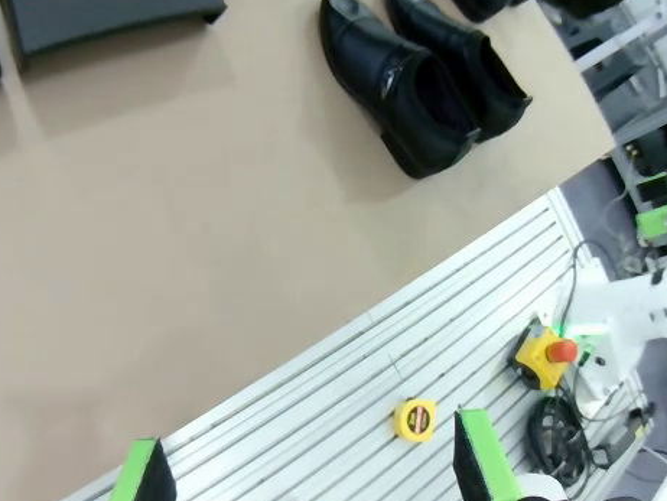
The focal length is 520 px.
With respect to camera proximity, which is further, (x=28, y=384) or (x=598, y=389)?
(x=598, y=389)

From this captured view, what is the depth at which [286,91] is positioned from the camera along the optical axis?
585mm

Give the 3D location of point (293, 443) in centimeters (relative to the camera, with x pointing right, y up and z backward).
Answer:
(-4.9, -24.3, -63.0)

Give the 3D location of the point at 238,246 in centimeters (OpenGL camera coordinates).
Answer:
(-9.3, 0.5, -51.4)

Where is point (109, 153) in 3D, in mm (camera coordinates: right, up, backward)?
(-216, 97, -473)

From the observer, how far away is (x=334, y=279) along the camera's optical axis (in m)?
0.553

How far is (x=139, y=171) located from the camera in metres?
0.484

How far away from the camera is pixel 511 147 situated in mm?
746

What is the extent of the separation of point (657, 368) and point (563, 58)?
2.159m

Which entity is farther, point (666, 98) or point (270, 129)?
point (666, 98)

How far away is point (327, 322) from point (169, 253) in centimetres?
17.4

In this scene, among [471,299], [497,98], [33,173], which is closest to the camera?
[33,173]

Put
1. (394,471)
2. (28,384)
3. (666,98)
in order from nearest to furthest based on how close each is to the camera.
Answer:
(28,384) < (394,471) < (666,98)

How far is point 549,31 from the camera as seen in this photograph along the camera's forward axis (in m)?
0.901

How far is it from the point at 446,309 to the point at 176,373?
1.512 feet

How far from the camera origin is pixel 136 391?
0.433m

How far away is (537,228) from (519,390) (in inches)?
11.92

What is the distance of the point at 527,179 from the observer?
745mm

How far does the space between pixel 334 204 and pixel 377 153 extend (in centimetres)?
9.6

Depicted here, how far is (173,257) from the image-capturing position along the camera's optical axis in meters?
0.481

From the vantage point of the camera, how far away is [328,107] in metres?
0.605

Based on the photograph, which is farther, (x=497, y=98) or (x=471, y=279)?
(x=471, y=279)

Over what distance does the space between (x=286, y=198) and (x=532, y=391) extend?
1.856 feet
